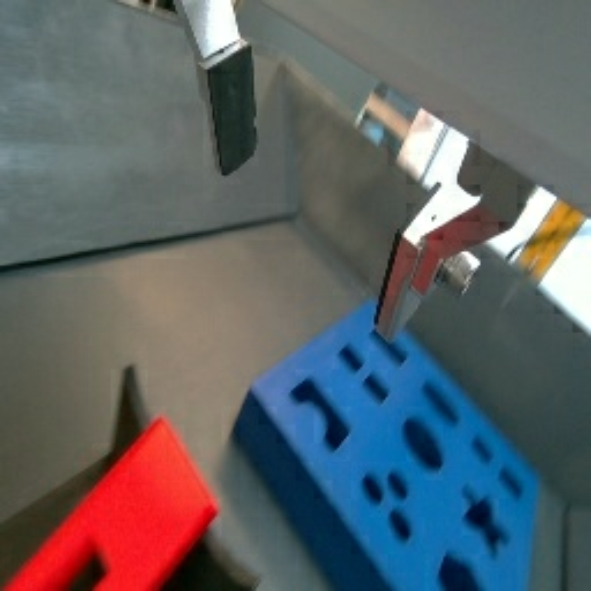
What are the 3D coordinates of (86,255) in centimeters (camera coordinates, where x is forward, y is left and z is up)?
(36.4, 20.6, 3.1)

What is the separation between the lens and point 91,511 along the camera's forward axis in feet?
0.602

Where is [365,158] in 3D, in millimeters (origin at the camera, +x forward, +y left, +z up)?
(567, -121, 162)

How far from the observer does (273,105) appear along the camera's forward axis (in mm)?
597

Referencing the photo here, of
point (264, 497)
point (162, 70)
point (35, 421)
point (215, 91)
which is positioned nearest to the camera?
point (215, 91)

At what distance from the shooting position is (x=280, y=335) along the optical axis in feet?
1.379

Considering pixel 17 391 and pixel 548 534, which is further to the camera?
pixel 548 534

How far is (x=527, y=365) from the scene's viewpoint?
46.9 centimetres

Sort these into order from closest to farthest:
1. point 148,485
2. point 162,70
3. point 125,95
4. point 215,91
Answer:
1. point 215,91
2. point 148,485
3. point 125,95
4. point 162,70

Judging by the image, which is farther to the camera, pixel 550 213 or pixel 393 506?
pixel 550 213

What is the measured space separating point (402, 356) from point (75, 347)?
330 mm

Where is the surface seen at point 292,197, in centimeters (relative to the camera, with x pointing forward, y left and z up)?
(61.5, -0.5, 12.6)

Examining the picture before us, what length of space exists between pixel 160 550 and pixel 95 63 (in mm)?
374

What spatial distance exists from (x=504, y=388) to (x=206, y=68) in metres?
0.500

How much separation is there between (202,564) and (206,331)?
0.200 m

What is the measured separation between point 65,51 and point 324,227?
390mm

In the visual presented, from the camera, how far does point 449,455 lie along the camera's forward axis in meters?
0.338

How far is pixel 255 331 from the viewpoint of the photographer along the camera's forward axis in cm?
40.5

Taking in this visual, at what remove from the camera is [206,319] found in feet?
1.260

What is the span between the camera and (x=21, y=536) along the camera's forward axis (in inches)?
8.06

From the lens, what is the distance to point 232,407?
0.330 m

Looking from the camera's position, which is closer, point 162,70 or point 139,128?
point 139,128

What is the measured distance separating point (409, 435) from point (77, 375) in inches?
11.97
